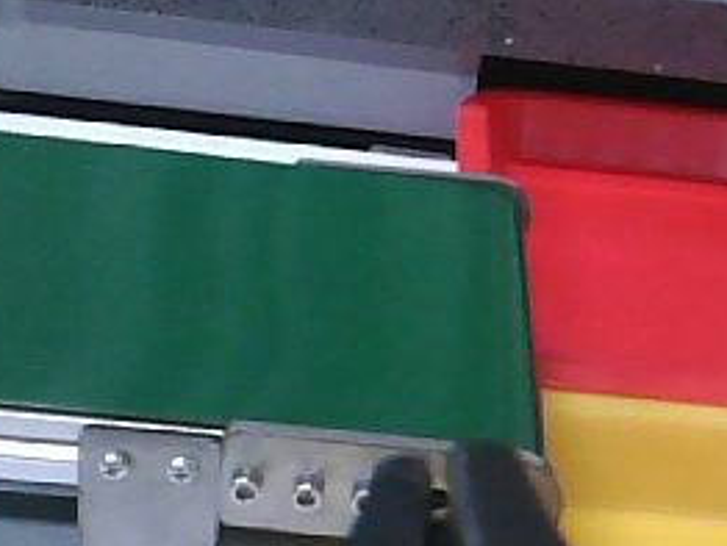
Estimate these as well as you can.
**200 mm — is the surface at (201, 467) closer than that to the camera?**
Nope.

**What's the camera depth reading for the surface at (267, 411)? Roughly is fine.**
Around 333 mm.

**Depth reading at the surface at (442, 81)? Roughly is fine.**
Around 626 mm.

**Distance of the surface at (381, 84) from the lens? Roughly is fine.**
Around 630 mm.

